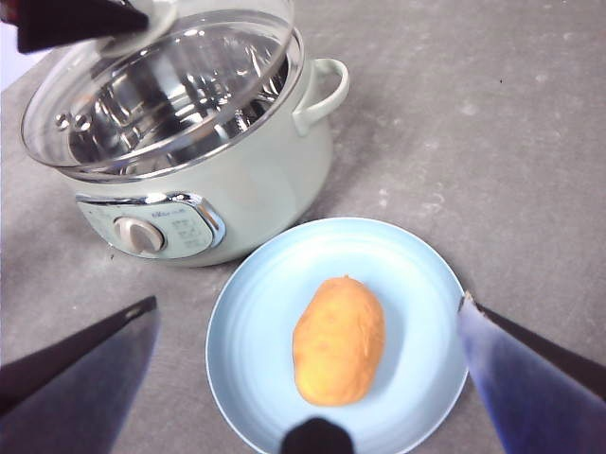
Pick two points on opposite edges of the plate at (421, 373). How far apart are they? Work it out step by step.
Real span ~ 16.6 cm
Opposite edges: (336, 218), (336, 423)
Span in the image = 423 - 218 = 205 px
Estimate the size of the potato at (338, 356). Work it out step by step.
Real span ~ 8.7 cm
Opposite edges: (338, 277), (338, 405)
Span in the image = 405 - 277 = 128 px
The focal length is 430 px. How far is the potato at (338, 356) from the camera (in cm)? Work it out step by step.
Depth = focal length * real span / span in the image = 430 * 8.7 / 128 = 29.2 cm
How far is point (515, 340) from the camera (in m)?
0.102
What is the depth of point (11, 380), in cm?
8.0
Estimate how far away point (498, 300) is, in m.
0.330
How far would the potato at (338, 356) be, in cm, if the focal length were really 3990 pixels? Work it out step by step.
Depth = focal length * real span / span in the image = 3990 * 8.7 / 128 = 271.2 cm
